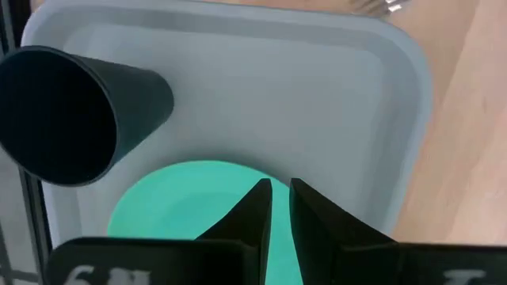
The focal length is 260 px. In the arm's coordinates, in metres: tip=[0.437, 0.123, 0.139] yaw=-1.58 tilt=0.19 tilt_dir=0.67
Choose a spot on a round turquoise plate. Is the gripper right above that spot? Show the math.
Round turquoise plate: at (185, 195)
Where the gripper would land: (284, 136)
Error right in the image ~ -0.100 m
Error up in the image ~ -0.062 m
Image right, in the arm's axes = (cos(yaw), sin(yaw)) = (cos(-1.58), sin(-1.58)) = (-0.009, -1.000)
Image up, in the arm's axes = (-sin(yaw), cos(yaw)) = (1.000, -0.009)
Move = error right * image right + error up * image up = -0.100 * (-0.009, -1.000) + (-0.062) * (1.000, -0.009) = (-0.061, 0.101) m
Target = tip + move = (0.437, 0.123) + (-0.061, 0.101) = (0.376, 0.224) m
Distance to move = sqrt((-0.061)**2 + 0.101**2) = 0.118 m
Lined up (within 0.02 m)? 0.118 >= 0.02, so no
